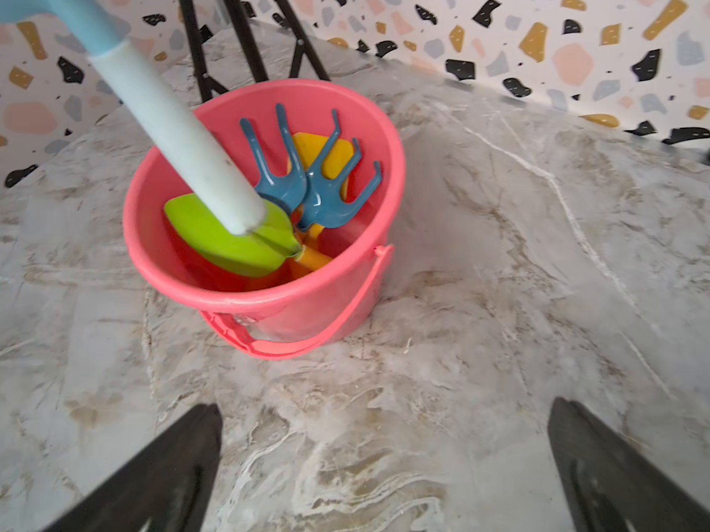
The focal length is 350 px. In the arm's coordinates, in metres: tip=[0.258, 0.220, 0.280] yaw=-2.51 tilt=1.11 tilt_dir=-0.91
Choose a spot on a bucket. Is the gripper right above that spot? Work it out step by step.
Bucket: at (300, 315)
Where the gripper would land: (407, 477)
Gap right in the image ≈ -0.074 m
Gap up in the image ≈ 0.085 m
Image right, in the arm's axes = (cos(yaw), sin(yaw)) = (cos(-2.51), sin(-2.51)) = (-0.807, -0.590)
Image up, in the arm's axes = (-sin(yaw), cos(yaw)) = (0.590, -0.807)
Move = gap right * image right + gap up * image up = -0.074 * (-0.807, -0.590) + 0.085 * (0.590, -0.807) = (0.110, -0.025) m
Target = tip + move = (0.258, 0.220) + (0.110, -0.025) = (0.368, 0.195) m
Length of the move = sqrt(0.110^2 + (-0.025)^2) = 0.113 m
Lined up (within 0.02 m)? 0.113 >= 0.02, so no
